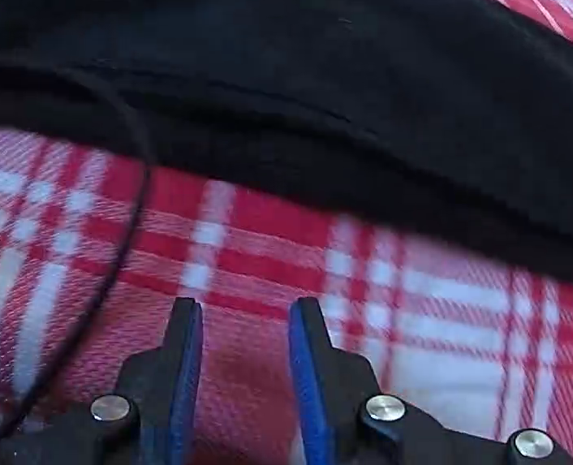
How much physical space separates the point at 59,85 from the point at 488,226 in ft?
0.558

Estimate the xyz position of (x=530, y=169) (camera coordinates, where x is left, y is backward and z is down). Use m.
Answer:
(-0.099, -0.183, -0.023)

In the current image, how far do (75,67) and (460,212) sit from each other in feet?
0.503

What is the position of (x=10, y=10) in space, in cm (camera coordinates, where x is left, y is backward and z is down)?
(11.5, -17.2, -9.2)

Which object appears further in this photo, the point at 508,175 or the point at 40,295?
the point at 508,175

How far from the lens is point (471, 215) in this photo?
0.178m

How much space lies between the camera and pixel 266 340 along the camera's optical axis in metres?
0.148

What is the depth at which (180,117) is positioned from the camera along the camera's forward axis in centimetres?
17.1

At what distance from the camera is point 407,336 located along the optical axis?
0.158 meters

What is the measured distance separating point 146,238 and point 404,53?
0.407 ft

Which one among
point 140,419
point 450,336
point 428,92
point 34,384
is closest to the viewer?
point 140,419

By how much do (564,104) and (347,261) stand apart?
0.123 m

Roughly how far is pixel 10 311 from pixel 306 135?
0.114 meters

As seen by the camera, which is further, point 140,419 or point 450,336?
point 450,336

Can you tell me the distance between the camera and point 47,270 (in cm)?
14.0

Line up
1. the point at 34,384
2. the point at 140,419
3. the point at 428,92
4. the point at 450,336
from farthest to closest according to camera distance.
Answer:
the point at 428,92
the point at 450,336
the point at 34,384
the point at 140,419

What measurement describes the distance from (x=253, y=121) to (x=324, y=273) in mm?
58

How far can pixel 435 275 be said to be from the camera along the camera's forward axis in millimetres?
170

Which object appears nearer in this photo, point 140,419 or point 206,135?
point 140,419

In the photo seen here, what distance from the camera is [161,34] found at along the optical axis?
0.177 m

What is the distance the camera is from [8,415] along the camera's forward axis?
0.130 meters

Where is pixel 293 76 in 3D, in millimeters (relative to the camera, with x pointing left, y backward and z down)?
(-3, -176, -57)

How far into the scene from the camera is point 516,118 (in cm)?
18.8
